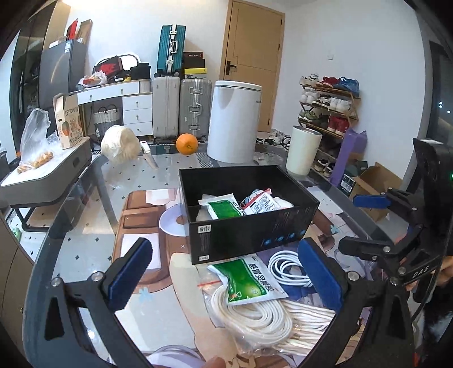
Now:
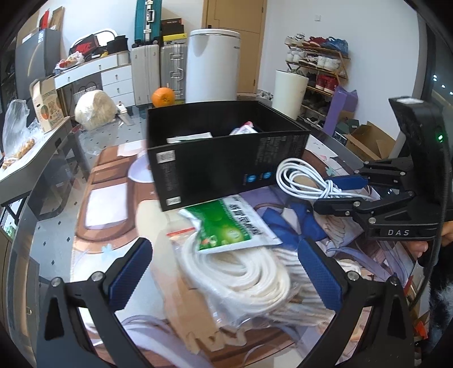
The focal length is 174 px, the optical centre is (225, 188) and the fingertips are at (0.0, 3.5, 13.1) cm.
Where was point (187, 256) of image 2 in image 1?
[215, 304]
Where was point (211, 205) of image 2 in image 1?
[235, 264]
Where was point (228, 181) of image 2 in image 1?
[249, 244]
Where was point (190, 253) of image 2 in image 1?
[218, 302]
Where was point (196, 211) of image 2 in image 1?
[223, 268]
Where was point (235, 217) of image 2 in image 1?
[254, 276]
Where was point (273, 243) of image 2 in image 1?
[282, 296]
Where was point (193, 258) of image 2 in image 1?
[221, 306]
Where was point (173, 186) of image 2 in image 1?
[205, 248]
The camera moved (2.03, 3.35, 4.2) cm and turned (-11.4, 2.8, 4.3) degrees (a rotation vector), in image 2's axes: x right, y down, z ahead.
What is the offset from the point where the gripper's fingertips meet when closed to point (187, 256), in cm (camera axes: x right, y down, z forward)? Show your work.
Match in image 1: (215, 304)
Lens distortion: too large to triangulate
Estimated depth ≈ 12.0 cm
Right of the camera ≈ -2.9 cm
Down from the camera ≈ 5.1 cm
Offset = (right, down, depth) - fingertips = (-2.9, 5.1, 12.0) - (0.0, 3.5, 13.1) = (-2.9, 1.6, -1.1) cm
Is that point where the fingertips would close? maybe
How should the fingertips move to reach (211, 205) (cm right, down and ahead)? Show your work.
Match in image 1: (235, 264)
Lens distortion: too large to triangulate
Estimated depth ≈ 16.2 cm
Right of the camera = (x - centre x) × depth / focal length = (211 - 225) × 16.2 / 174 = -1.3 cm
Down from the camera = (y - centre y) × depth / focal length = (205 - 188) × 16.2 / 174 = 1.6 cm
Offset = (right, down, depth) - fingertips = (-1.3, 1.6, 16.2) - (0.0, 3.5, 13.1) = (-1.3, -1.9, 3.1) cm
Is that point where the fingertips would close? no
